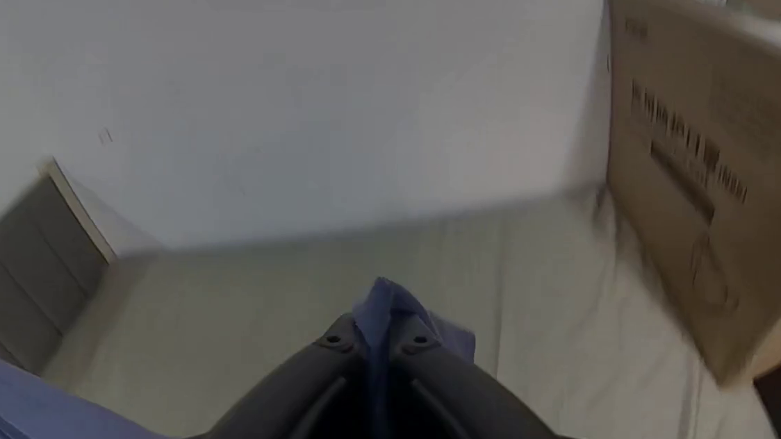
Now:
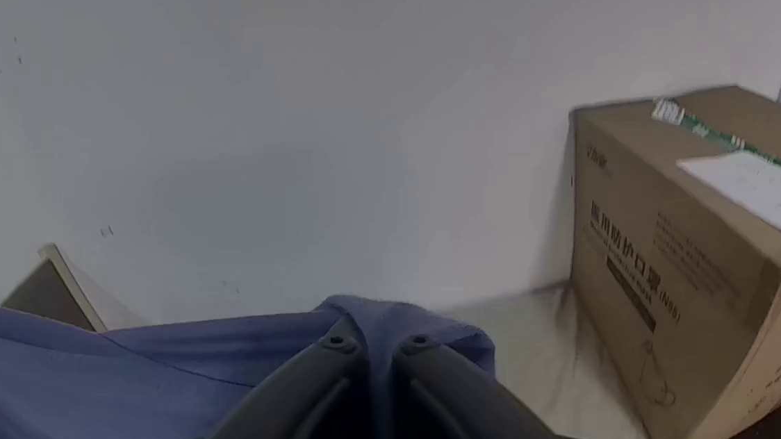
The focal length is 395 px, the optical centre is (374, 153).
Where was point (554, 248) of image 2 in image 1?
[589, 142]
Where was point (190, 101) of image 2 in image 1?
out of view
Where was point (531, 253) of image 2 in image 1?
[565, 147]
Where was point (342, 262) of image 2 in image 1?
[356, 151]
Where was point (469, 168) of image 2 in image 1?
[495, 40]
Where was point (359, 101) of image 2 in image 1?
out of view
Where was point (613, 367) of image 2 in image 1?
[658, 274]
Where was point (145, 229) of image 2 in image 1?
[143, 127]
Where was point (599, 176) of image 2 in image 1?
[640, 50]
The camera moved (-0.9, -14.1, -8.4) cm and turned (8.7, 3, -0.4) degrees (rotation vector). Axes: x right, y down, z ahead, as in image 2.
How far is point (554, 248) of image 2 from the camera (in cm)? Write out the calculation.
Match in image 1: (589, 142)
Lens distortion: too large to triangulate
Estimated depth ≈ 96.0 cm
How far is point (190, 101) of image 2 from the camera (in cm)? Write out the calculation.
Match in image 1: out of view, so can't triangulate
Estimated depth ≈ 81.6 cm
